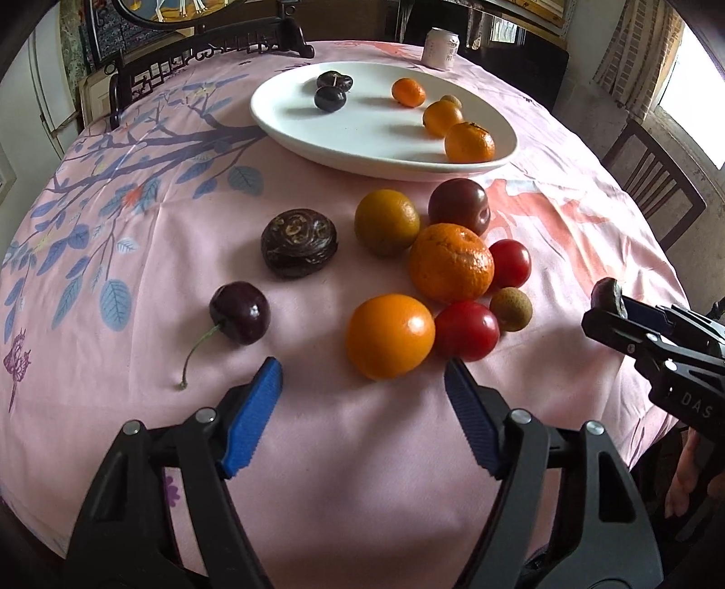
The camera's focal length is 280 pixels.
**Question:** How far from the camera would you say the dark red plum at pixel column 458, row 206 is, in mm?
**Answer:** 148 millimetres.

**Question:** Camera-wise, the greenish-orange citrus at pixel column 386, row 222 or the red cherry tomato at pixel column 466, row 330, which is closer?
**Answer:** The red cherry tomato, by the look of it.

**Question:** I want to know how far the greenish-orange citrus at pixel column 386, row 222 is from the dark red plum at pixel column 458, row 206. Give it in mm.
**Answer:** I'd say 45 millimetres.

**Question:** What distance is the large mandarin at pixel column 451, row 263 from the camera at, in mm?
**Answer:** That's 124 millimetres.

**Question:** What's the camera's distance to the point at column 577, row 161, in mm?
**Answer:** Roughly 272 millimetres.

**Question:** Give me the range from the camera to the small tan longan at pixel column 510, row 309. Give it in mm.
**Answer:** 130 millimetres.

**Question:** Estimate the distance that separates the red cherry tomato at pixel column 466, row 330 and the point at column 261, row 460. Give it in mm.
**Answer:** Best guess: 106 millimetres.

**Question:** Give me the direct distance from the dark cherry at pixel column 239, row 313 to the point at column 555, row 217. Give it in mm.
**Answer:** Around 254 millimetres, point to point.

